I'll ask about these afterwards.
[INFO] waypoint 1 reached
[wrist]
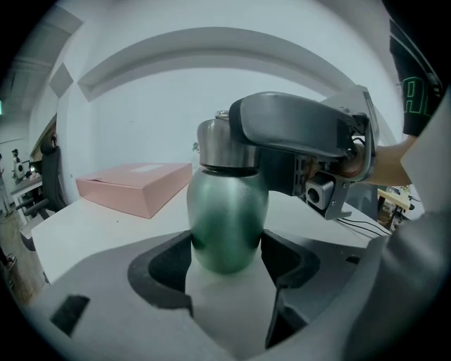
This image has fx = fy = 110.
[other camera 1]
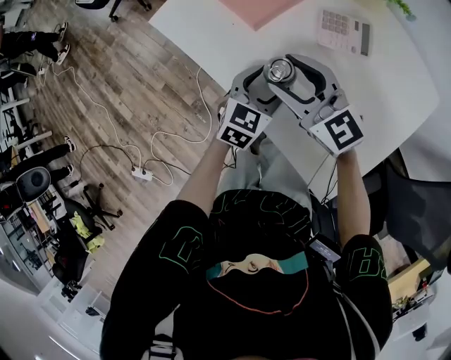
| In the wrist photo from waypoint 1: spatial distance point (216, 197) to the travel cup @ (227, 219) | 1.5 cm |
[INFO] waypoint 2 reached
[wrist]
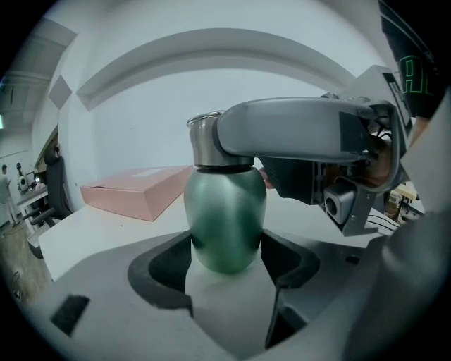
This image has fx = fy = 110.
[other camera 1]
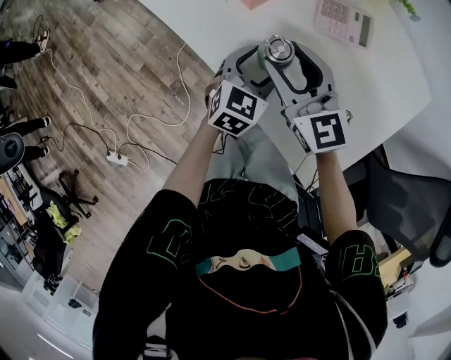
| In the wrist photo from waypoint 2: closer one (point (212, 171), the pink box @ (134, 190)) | point (212, 171) |
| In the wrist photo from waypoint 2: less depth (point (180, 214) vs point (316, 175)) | point (316, 175) |
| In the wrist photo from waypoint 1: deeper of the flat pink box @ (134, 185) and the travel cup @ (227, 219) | the flat pink box |
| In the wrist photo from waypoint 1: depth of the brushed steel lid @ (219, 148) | 6.0 cm |
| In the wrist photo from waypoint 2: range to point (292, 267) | 4.6 cm |
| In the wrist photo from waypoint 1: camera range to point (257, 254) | 10.3 cm |
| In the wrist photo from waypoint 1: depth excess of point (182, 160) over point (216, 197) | 48.2 cm |
